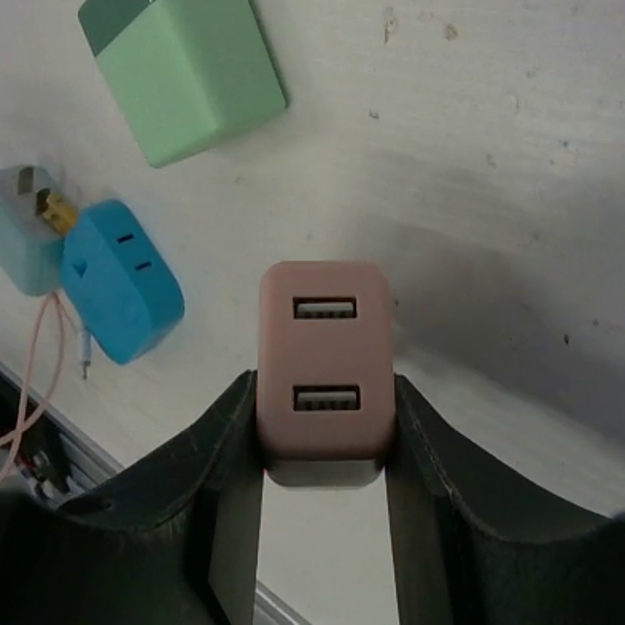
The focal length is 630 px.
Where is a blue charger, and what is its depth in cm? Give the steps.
Location: (116, 279)
Edges: (78, 223), (156, 340)
Apparent size = √((156 - 78)² + (340 - 223)²) = 141 px
True size ≈ 5.5 cm
Depth = focal length · true size / apparent size = 630 · 5.5 / 141 = 24.6 cm
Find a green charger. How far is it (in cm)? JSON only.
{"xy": [169, 21], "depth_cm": 13.8}
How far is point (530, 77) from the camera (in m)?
0.116
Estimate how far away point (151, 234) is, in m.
0.235
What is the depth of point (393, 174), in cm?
14.7
